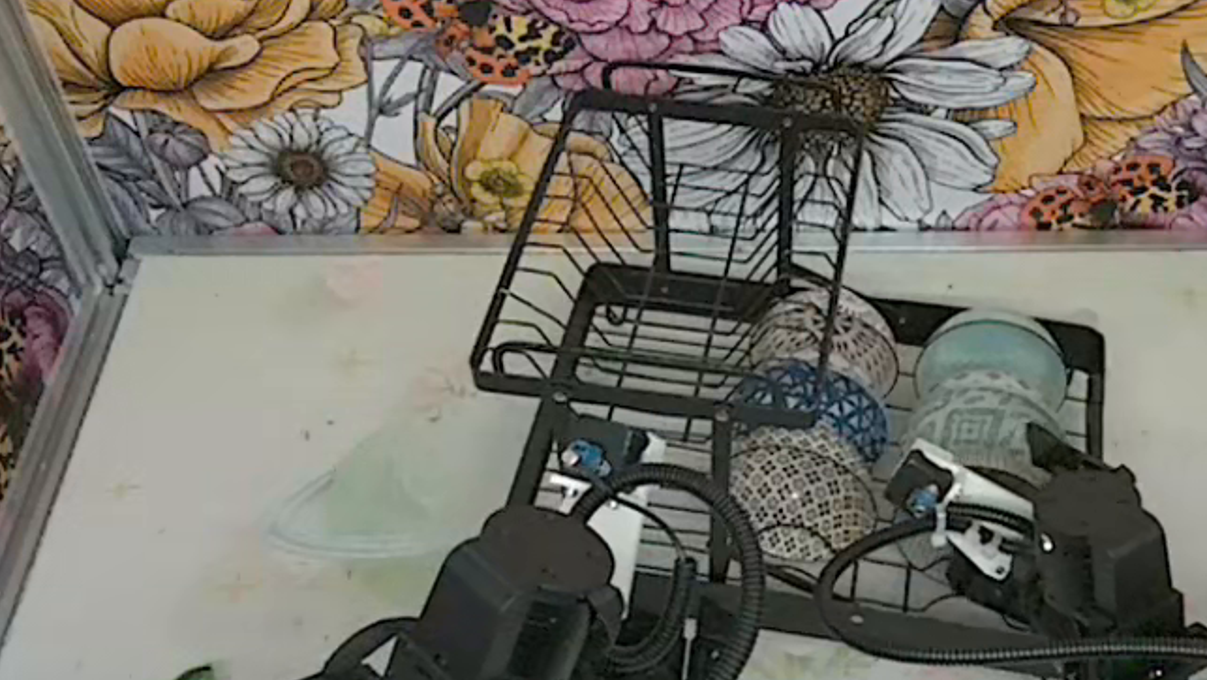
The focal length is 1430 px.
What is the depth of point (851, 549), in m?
0.797
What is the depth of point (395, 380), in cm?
114.8
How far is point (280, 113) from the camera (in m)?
1.179
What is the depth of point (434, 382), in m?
1.150
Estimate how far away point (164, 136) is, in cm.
119.9
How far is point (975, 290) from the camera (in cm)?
122.0
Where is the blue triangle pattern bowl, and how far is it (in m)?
(847, 412), 1.071 m
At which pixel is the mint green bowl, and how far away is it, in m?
(990, 346), 1.070 m
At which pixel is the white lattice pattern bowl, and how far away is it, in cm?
(841, 335), 111.8 cm
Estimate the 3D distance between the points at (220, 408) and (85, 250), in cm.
24.8
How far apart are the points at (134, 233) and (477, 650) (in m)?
0.871
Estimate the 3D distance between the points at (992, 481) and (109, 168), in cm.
80.8
